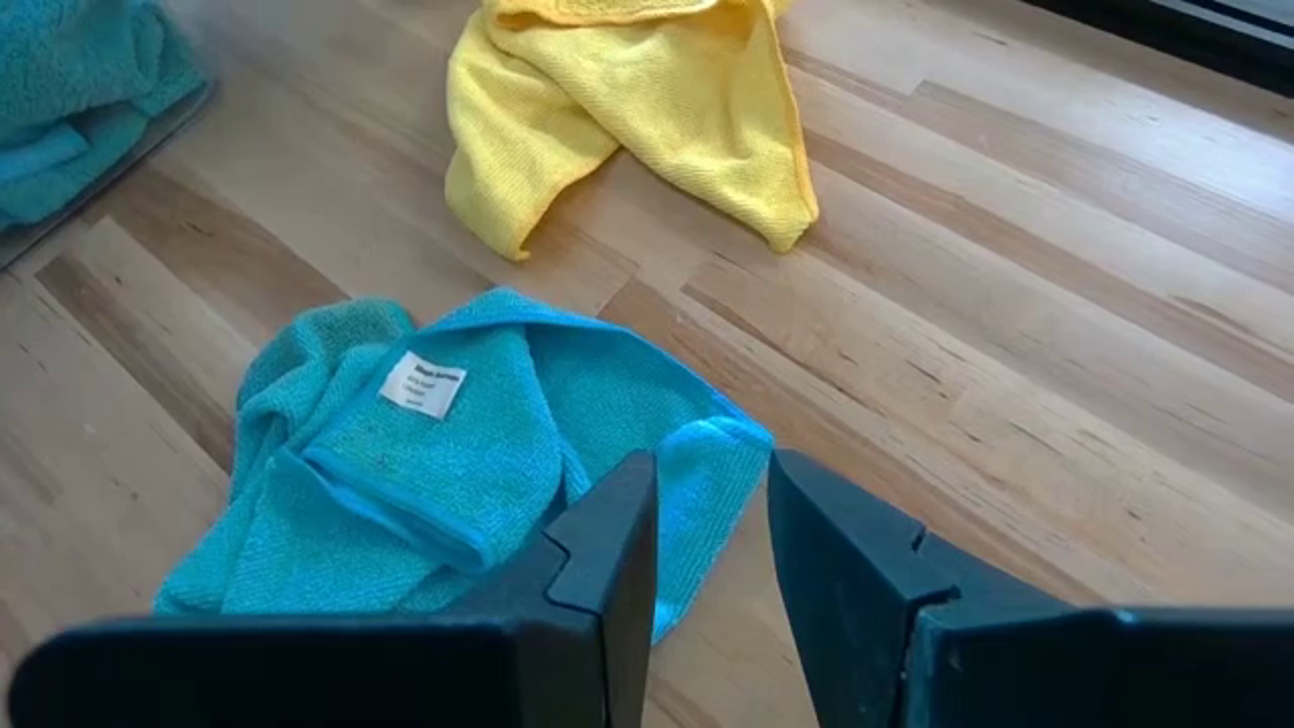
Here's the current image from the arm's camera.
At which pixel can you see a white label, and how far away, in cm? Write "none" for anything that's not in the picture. (421, 385), 25.2 cm
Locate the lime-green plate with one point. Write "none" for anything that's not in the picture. none
